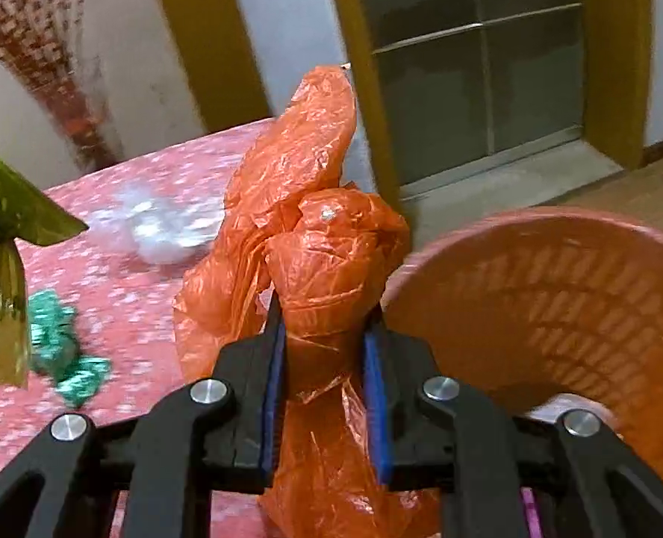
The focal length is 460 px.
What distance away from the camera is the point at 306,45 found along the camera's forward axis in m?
0.935

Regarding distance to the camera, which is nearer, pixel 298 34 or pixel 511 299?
pixel 511 299

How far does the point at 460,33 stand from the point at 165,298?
1308 mm

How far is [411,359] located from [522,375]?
0.417 metres

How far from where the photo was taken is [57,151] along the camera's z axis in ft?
3.189

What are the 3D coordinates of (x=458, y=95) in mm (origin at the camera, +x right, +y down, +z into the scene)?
(430, -566, 1417)

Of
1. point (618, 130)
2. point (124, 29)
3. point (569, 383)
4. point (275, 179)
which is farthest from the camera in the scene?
point (618, 130)

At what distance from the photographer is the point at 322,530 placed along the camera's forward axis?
0.332ft

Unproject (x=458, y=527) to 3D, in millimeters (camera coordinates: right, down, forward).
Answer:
(17, 37, 55)

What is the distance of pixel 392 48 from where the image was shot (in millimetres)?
1266

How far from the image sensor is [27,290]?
0.402 meters

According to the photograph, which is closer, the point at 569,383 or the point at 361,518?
the point at 361,518

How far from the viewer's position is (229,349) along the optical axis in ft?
0.316

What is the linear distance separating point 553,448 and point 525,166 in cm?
172.2

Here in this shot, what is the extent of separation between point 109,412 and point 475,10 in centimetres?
144.3

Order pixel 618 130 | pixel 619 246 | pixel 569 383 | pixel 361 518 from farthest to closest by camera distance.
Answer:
1. pixel 618 130
2. pixel 569 383
3. pixel 619 246
4. pixel 361 518

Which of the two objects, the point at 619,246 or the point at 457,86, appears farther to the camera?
the point at 457,86

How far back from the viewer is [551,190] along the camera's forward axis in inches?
57.92

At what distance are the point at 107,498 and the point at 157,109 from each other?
103.4 centimetres

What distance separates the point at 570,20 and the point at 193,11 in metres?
1.287

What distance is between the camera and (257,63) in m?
0.937

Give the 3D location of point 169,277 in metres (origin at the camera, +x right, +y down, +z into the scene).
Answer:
(-0.135, 0.010, 0.371)

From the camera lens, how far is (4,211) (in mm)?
180
